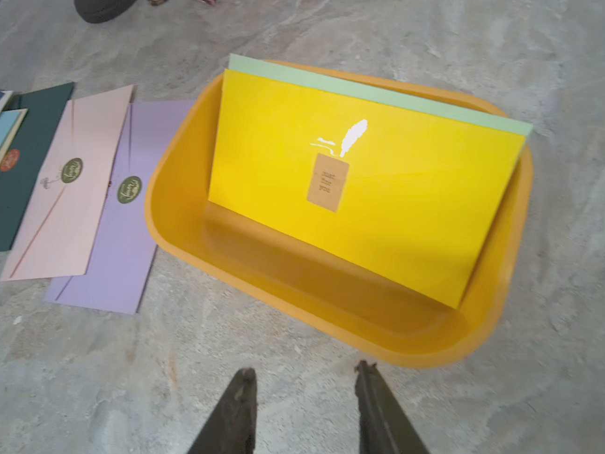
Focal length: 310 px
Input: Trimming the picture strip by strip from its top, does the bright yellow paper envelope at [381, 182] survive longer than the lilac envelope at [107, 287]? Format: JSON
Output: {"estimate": "no"}
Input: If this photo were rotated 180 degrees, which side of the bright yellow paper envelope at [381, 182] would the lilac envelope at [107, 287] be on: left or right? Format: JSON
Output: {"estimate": "right"}
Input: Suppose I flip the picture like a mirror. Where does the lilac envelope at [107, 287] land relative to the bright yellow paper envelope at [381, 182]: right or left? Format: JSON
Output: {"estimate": "right"}
